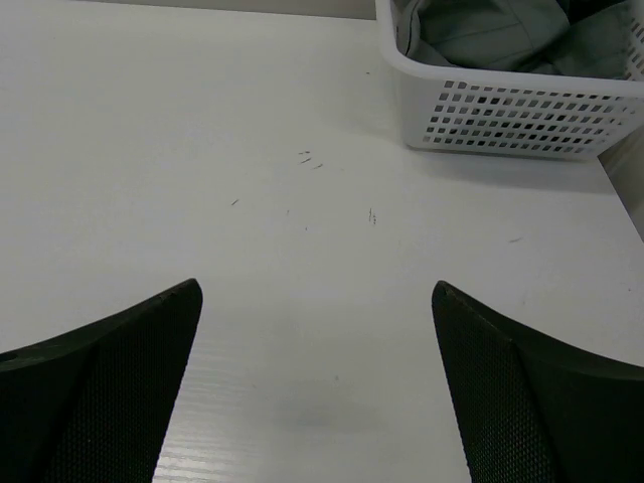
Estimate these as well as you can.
side shift to align with the basket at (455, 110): Right 107 mm.
range to the basket: 323 mm.
